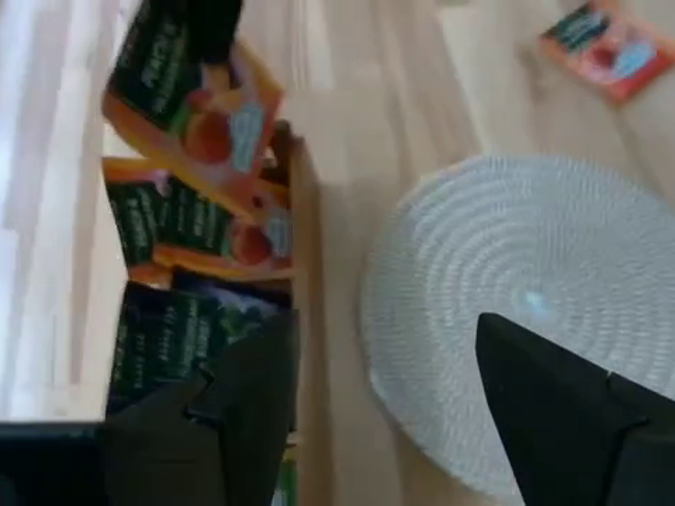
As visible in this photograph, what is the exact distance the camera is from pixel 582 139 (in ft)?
0.94

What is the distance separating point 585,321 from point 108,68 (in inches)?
15.75

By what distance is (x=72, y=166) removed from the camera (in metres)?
0.34

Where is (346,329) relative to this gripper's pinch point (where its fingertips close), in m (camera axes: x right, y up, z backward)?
(-0.009, -0.024, -0.154)

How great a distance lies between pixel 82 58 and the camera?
39.2 cm

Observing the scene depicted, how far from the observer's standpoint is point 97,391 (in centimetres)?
27.2

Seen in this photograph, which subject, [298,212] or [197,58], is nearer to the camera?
[197,58]

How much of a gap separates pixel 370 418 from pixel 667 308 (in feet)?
0.56

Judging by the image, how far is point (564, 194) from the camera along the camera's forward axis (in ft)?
0.88

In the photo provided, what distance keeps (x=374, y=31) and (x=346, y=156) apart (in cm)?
11.7

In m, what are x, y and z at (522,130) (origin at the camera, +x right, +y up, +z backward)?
(0.122, 0.081, -0.296)

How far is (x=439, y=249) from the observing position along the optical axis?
268 mm

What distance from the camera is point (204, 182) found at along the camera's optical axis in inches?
8.17

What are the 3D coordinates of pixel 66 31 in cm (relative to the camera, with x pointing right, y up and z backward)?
(-23.8, 19.5, -41.0)

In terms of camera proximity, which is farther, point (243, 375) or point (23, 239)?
point (23, 239)

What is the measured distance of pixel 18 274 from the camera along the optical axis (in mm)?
313

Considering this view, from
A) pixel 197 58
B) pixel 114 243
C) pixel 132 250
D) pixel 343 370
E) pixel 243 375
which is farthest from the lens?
pixel 114 243

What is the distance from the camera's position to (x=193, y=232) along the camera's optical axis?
0.783ft

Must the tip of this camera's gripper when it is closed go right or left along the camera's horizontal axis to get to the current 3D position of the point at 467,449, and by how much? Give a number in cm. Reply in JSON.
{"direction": "right", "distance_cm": 5.1}

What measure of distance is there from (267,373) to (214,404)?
0.049 feet

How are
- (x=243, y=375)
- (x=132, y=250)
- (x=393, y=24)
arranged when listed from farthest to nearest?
(x=393, y=24) → (x=132, y=250) → (x=243, y=375)

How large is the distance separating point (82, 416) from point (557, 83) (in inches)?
14.49

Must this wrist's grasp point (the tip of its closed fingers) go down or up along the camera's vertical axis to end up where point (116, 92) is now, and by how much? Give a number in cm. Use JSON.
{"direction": "up", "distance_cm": 7.9}

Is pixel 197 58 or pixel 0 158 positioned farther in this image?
pixel 0 158

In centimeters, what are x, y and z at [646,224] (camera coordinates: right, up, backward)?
(17.8, 1.7, -25.3)

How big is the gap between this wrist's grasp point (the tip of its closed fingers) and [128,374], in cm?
14.4

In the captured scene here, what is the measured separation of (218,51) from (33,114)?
0.910 feet
